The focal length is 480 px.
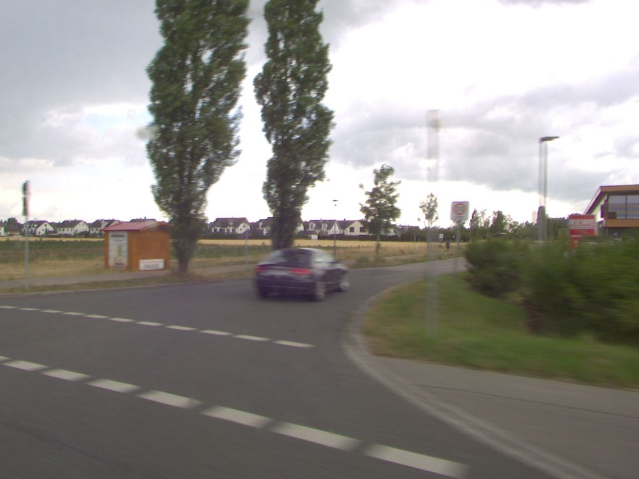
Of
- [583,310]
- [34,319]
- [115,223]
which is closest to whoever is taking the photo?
[34,319]

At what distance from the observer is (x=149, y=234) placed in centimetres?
2354

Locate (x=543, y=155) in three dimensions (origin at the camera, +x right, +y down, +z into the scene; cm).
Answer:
(1030, -376, 2358)

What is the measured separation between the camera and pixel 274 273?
12388 millimetres

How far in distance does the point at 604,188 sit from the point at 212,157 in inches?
2282

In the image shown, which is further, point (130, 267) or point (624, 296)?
point (130, 267)

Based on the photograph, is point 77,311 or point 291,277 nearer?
point 77,311

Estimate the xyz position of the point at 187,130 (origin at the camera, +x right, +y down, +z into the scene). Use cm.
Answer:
(-474, -377, 1669)

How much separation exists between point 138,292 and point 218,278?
188 inches

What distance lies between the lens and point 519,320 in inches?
480

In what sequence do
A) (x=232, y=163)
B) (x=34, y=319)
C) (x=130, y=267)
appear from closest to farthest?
1. (x=34, y=319)
2. (x=232, y=163)
3. (x=130, y=267)

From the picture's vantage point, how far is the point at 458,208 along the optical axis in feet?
74.2

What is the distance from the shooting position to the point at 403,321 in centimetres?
987

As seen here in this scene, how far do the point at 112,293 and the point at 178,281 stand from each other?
3404mm

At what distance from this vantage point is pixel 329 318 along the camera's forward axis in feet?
34.2

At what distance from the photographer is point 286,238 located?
78.5 feet

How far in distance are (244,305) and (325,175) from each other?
13347mm

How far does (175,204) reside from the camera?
1699 centimetres

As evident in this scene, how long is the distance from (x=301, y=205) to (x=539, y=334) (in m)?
14.5

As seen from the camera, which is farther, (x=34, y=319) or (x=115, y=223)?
(x=115, y=223)

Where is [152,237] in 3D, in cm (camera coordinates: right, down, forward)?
(-855, -9, 2372)

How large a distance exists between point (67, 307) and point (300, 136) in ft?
50.9

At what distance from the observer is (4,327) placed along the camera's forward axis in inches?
298
